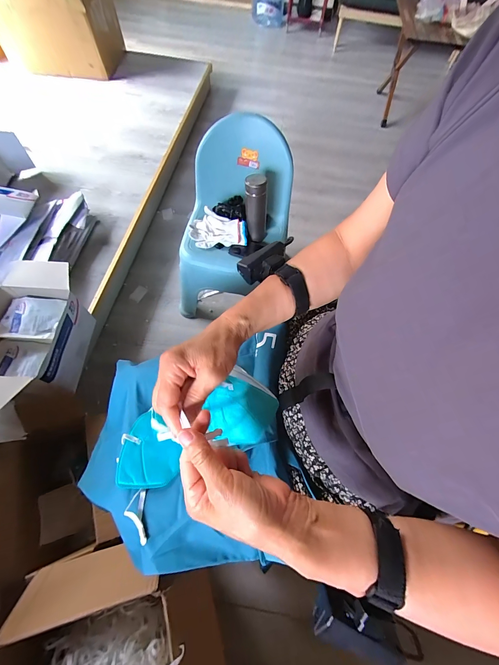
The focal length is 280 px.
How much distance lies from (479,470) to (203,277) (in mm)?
803

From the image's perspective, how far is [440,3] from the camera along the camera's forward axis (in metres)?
1.405

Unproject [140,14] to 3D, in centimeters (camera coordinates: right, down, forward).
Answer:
(-64.5, -188.1, 163.6)

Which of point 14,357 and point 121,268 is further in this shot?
point 121,268

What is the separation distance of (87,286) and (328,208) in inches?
44.10

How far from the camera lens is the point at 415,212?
0.708 ft

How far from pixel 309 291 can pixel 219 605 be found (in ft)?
2.995

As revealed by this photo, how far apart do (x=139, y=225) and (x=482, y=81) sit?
3.796 ft

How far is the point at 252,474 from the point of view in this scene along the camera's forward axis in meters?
0.285

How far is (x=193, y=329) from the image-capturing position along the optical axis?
106.7 centimetres

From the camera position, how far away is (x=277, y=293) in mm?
342

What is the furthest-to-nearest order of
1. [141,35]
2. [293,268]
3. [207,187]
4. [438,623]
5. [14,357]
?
1. [141,35]
2. [207,187]
3. [14,357]
4. [293,268]
5. [438,623]

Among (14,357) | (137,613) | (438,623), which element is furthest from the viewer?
(14,357)

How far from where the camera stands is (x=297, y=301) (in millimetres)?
352

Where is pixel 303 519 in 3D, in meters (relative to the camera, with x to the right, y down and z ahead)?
(0.046, 0.161, 0.238)

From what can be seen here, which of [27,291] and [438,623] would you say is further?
[27,291]

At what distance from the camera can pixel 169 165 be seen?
1255 mm

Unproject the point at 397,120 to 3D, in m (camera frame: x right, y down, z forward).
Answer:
(0.907, -1.302, 1.698)

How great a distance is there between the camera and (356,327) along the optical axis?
0.839 ft

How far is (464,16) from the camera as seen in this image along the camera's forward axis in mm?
1294

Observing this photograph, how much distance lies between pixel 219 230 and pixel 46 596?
2.942ft

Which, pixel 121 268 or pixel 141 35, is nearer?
pixel 121 268

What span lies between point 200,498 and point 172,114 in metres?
1.636
